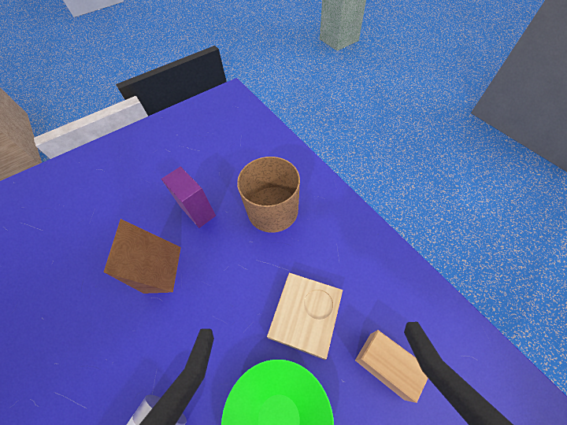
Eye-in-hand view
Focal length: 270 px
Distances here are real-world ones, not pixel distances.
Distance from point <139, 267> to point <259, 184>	6.7 inches
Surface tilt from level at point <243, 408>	42 degrees
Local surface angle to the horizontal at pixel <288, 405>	0 degrees
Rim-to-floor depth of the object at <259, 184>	2.3 inches
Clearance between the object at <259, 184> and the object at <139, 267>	3.6 inches
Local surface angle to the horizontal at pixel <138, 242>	66 degrees
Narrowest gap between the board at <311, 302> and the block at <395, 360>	1.1 inches
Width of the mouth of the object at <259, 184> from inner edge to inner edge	2.7 inches
